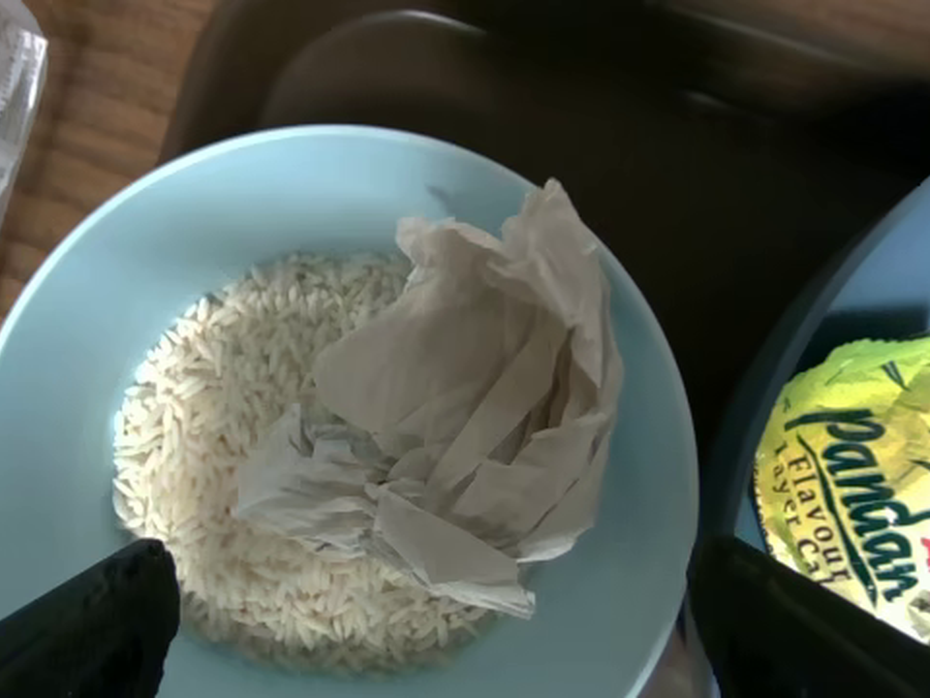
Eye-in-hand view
Expressed in the hand's own frame, the displacement to the small light blue bowl at (310, 187) is 2.1 cm left, 4.8 cm up and 4.5 cm forward.
